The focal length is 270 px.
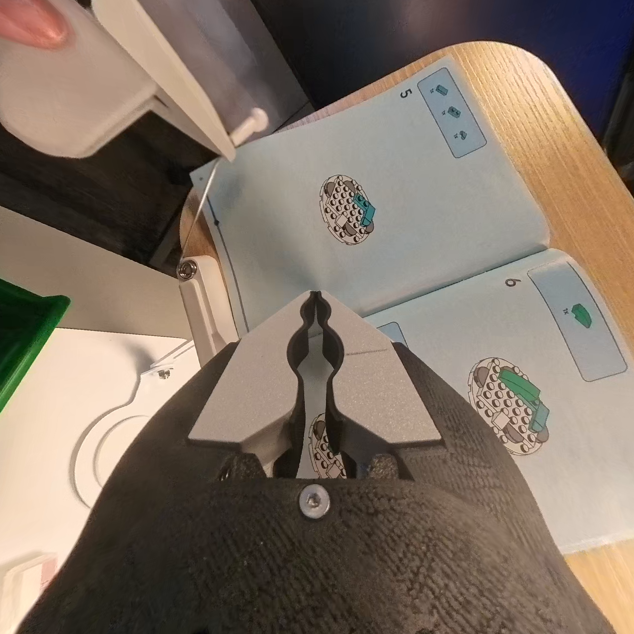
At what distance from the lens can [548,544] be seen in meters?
0.048

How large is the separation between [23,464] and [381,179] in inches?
11.57

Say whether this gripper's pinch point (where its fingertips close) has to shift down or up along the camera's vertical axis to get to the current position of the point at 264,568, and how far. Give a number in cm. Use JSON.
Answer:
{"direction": "down", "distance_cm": 5.3}

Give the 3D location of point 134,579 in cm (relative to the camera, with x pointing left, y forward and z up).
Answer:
(2.8, 4.1, -4.1)

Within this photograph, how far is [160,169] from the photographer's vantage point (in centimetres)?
147.9

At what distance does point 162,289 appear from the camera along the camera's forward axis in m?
0.324

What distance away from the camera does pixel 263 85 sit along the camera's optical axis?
1.991 meters

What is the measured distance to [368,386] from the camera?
7.9cm

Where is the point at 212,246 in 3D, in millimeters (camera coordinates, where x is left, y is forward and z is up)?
(66, 168, 44)

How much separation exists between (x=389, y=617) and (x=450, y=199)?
6.01 inches

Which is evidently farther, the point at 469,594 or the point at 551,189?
the point at 551,189

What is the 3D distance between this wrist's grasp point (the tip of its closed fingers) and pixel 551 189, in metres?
0.129

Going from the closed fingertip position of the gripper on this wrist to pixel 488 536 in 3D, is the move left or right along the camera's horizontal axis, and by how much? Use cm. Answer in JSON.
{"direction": "right", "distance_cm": 3.0}

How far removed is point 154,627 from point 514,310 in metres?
0.155

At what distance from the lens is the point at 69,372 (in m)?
0.218

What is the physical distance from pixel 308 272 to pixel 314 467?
104 mm

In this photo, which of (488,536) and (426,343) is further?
(426,343)

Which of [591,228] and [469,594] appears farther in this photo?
[591,228]

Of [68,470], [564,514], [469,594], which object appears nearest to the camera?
[469,594]

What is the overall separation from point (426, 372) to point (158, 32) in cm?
14.9

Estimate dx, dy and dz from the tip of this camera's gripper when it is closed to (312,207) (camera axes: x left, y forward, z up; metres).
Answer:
(0.002, 0.002, 0.050)

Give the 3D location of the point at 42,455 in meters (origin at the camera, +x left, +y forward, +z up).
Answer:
(0.194, 0.188, -0.098)

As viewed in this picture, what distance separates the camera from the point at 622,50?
0.882 meters

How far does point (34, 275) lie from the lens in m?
0.226

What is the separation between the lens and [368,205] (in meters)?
0.147

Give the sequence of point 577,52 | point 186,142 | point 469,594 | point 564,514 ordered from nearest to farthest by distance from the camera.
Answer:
point 469,594 → point 564,514 → point 577,52 → point 186,142

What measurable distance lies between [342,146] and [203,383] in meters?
0.153
